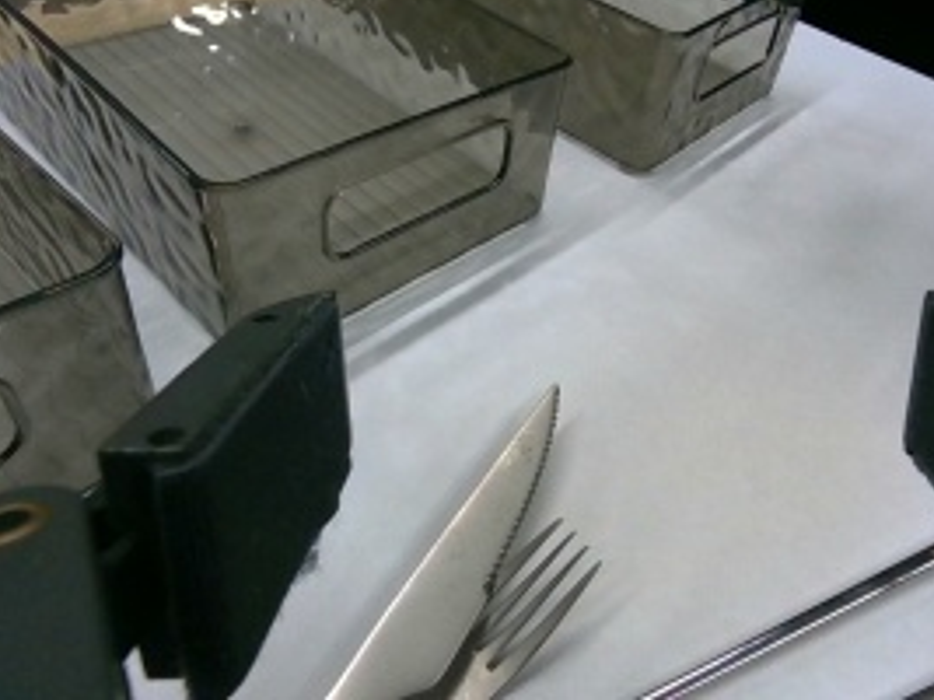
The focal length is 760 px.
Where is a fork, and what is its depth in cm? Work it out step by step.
Pixel: (522, 617)
Opposite edges: (483, 609), (537, 648)
Size in pixels = √((537 - 483)² + (648 - 609)²) = 67 px
Actual size ≈ 1.8 cm
Distance = focal length × actual size / size in pixels = 760 × 1.8 / 67 = 20.4 cm
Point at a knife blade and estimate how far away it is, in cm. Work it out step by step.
Pixel: (404, 656)
Opposite edges: (439, 538), (493, 577)
Size in pixels = √((493 - 439)² + (577 - 538)²) = 67 px
Actual size ≈ 1.8 cm
Distance = focal length × actual size / size in pixels = 760 × 1.8 / 67 = 20.4 cm
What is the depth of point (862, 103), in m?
0.49
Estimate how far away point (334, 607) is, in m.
0.20
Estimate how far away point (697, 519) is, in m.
0.24
